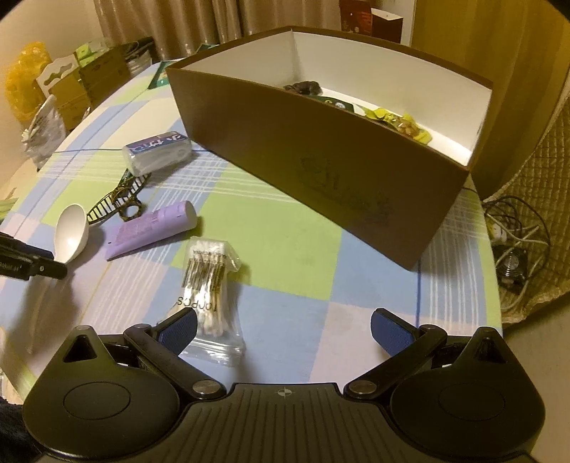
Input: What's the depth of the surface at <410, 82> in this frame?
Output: Its depth is about 0.294 metres.
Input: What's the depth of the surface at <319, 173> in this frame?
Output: Its depth is about 0.212 metres.
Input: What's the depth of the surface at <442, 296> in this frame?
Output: Its depth is about 0.198 metres.
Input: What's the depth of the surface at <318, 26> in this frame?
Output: Its depth is about 1.054 metres.
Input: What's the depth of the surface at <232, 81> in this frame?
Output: Its depth is about 0.194 metres.
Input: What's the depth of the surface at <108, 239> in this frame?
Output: Its depth is about 0.260 metres.
